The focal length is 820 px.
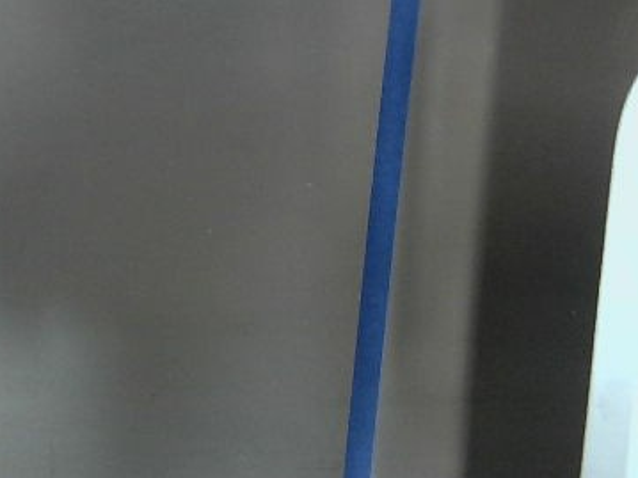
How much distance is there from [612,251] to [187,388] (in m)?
0.160

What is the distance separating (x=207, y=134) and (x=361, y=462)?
0.122 m

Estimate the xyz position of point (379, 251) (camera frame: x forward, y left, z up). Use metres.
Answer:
(0.273, -0.020, -0.004)

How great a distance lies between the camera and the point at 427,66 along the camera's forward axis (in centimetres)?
27.1

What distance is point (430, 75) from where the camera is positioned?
272 mm

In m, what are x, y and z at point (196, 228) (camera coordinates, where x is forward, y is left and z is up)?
(0.253, 0.038, 0.003)

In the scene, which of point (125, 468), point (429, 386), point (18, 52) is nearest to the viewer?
point (18, 52)

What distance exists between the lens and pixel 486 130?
0.280m

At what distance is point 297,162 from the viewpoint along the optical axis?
26.1 centimetres

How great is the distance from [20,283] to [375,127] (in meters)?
0.120

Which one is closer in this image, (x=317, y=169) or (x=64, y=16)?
(x=64, y=16)

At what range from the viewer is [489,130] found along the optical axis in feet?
0.920

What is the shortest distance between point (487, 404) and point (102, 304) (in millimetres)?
139

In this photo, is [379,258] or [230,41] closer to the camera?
[230,41]

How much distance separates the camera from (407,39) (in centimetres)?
26.8

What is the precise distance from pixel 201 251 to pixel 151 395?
48 mm

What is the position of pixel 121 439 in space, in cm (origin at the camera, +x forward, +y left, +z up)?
(25.4, 6.1, -6.2)

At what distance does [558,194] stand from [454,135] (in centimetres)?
4.6

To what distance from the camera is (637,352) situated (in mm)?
125

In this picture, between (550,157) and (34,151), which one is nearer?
(34,151)

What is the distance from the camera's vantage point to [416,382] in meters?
0.283

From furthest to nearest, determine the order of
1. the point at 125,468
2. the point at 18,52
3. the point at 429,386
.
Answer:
the point at 429,386
the point at 125,468
the point at 18,52

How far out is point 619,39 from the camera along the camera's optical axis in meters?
0.292
